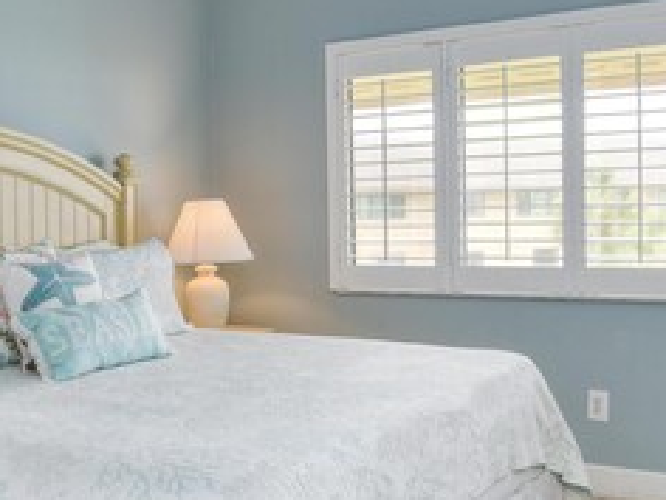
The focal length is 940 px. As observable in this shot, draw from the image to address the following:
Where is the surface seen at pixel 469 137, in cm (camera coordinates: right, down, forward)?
(57, -48, 402)

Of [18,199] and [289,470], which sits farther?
[18,199]

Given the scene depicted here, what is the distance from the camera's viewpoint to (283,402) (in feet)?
7.35

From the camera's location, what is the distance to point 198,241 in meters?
4.09

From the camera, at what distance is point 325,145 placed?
438 cm

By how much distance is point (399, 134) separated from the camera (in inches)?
165

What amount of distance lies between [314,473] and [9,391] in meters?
0.99

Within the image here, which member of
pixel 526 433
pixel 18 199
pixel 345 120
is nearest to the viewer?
pixel 526 433

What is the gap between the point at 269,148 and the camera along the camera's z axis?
179 inches

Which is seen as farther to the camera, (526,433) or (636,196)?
(636,196)

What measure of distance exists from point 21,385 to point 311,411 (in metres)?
0.83

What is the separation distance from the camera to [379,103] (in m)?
4.24

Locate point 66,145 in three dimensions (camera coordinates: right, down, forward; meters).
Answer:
(-1.11, -0.43, 3.79)

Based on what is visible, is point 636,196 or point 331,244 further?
point 331,244

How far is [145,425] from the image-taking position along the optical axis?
2021 mm

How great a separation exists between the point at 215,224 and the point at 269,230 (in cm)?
49

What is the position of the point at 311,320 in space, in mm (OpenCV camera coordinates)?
(-110, 336, 4444)

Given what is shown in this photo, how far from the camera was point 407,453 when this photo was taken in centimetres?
208

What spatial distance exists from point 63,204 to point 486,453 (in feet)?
6.68

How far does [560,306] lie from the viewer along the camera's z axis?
391 centimetres

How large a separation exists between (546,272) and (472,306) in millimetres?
356

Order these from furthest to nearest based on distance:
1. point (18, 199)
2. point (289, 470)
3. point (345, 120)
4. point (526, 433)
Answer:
point (345, 120), point (18, 199), point (526, 433), point (289, 470)

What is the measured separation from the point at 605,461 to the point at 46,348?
2.37 meters
